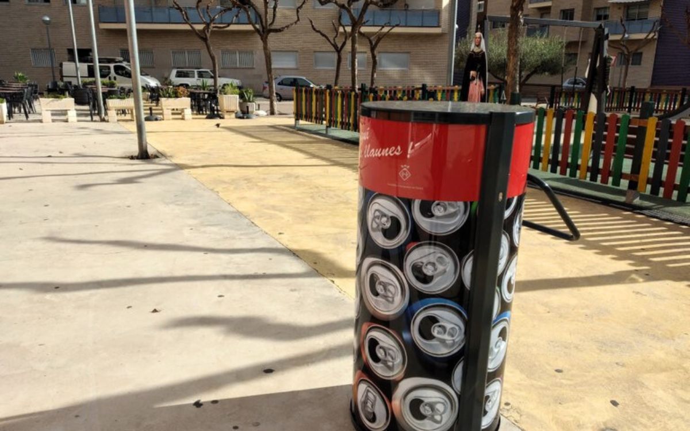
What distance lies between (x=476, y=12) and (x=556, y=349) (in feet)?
161

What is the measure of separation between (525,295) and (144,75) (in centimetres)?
3458

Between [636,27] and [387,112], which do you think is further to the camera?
[636,27]

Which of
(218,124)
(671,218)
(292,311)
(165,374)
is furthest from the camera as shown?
(218,124)

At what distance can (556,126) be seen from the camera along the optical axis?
866 centimetres

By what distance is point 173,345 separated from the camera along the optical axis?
3.24 m

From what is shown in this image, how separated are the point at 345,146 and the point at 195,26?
1169 inches

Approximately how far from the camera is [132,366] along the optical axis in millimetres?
3002

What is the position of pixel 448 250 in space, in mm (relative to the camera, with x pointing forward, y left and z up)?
(2033, -386, -129)

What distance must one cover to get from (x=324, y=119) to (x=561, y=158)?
7.58 meters

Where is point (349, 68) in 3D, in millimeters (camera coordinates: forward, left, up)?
(41125, -324, 11046)

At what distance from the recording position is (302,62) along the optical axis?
4031 centimetres

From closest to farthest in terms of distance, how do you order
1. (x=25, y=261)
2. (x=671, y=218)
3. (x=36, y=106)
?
(x=25, y=261)
(x=671, y=218)
(x=36, y=106)

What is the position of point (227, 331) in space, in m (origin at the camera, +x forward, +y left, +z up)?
(3.41, 0.73, -0.73)

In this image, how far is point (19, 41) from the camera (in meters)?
36.9

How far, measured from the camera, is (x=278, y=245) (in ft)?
16.7

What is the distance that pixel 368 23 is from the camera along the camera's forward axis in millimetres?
39344

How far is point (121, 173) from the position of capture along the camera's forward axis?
8.52m

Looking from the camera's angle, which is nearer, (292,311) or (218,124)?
(292,311)

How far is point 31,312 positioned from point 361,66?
1559 inches

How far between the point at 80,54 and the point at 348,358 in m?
41.1

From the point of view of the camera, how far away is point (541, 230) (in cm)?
234

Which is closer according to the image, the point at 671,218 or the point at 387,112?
the point at 387,112
